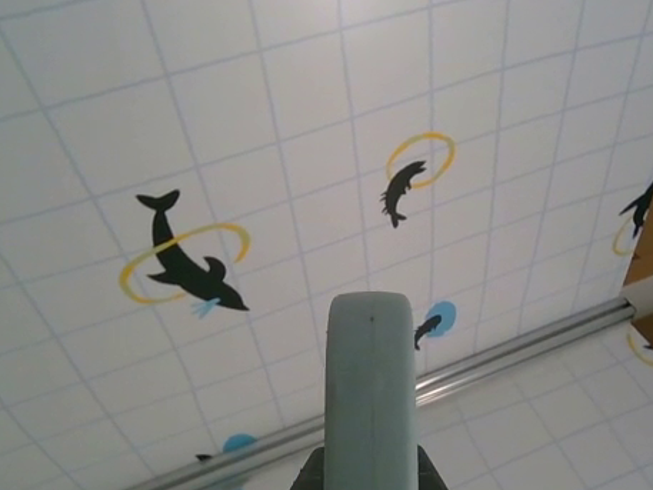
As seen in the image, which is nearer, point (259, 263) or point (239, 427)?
point (259, 263)

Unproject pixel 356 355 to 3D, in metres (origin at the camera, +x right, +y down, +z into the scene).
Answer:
(0.004, 0.016, 0.080)

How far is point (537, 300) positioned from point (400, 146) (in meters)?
0.38

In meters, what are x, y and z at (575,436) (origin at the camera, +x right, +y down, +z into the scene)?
(0.344, 0.264, 0.738)

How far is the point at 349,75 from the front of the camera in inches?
19.26

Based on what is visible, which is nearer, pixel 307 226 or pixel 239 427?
pixel 307 226

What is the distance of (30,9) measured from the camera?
385 millimetres

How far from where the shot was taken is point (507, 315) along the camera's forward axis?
0.80 meters

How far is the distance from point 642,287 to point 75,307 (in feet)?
4.11

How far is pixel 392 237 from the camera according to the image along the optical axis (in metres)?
0.62

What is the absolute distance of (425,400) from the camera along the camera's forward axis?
0.80 meters

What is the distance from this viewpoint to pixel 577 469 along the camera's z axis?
27.72 inches

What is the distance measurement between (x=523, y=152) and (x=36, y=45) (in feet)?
1.53

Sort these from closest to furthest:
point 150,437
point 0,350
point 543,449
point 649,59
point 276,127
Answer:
1. point 276,127
2. point 0,350
3. point 649,59
4. point 150,437
5. point 543,449

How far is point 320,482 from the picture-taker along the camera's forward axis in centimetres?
7.6

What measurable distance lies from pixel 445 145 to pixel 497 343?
15.31 inches

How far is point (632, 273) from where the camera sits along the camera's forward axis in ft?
4.38

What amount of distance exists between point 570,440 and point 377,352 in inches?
30.54

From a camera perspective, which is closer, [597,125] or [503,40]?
[503,40]

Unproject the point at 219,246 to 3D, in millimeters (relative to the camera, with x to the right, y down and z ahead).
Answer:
(-103, 2, 552)

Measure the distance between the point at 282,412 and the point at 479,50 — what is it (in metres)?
0.50

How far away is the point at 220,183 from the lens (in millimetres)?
510

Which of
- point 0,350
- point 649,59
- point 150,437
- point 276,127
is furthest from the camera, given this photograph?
point 150,437
